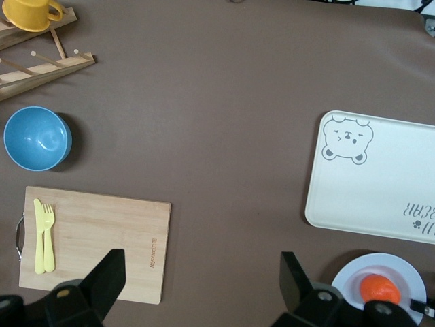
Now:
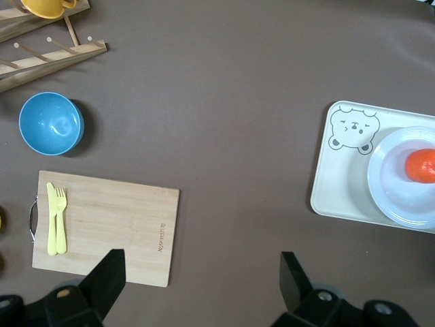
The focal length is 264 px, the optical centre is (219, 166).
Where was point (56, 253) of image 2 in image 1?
[44, 271]
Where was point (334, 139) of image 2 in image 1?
[328, 150]
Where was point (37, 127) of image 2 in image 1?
[23, 142]
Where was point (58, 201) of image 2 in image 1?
[46, 218]
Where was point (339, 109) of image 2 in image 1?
[332, 119]
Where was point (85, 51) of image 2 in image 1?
[72, 64]
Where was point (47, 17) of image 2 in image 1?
[33, 30]
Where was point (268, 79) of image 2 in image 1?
[259, 89]
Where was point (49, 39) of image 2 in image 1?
[33, 53]
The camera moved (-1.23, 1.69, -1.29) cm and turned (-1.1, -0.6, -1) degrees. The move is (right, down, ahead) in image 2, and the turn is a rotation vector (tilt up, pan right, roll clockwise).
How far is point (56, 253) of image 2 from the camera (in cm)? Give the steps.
Match in image 1: (44, 271)
Lens distortion: small
With the camera's turn undone = (44, 271) rotated by (1.1, 0.6, 1) degrees = (47, 261)
Disparity in x = 47 - 56 = -9 px, too small to triangulate
Depth: about 61.9 cm
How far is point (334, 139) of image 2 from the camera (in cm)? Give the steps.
Match in image 1: (328, 150)
Lens distortion: small
With the camera's turn undone = (328, 150) rotated by (1.1, 0.6, 1) degrees = (332, 147)
Disparity in y = 147 - 139 = 8 px, too small to triangulate
Depth: about 60.2 cm
